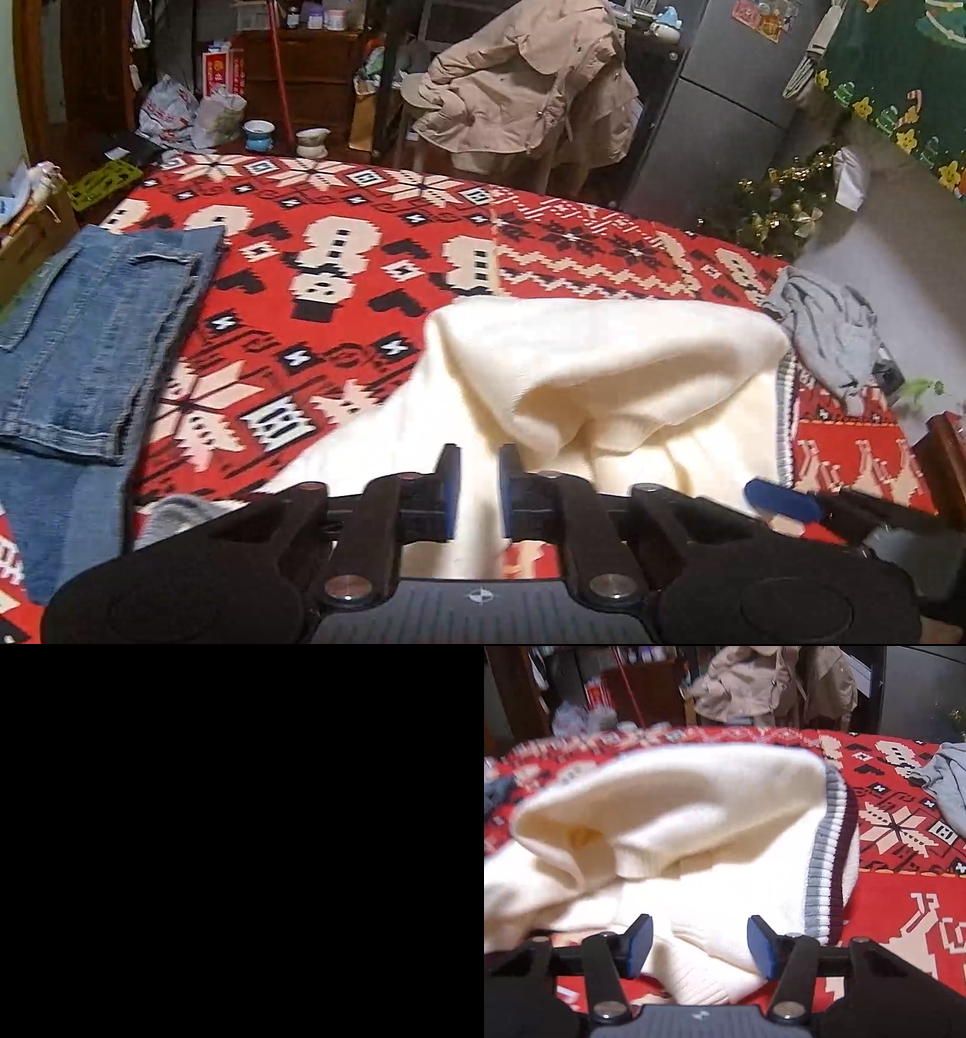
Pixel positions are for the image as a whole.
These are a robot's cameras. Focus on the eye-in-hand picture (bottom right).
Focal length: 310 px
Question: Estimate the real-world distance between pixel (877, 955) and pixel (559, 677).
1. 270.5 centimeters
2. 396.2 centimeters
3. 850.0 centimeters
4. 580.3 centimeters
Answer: 1

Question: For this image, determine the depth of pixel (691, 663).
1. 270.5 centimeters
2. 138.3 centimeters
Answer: 2

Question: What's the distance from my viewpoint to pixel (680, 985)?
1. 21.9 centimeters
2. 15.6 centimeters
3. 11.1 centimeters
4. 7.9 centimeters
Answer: 2

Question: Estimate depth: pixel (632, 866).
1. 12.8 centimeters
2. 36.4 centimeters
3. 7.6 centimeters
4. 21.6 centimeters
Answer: 4

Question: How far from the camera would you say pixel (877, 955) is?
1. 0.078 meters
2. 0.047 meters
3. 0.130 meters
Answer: 1

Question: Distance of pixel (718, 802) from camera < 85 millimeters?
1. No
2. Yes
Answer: 1

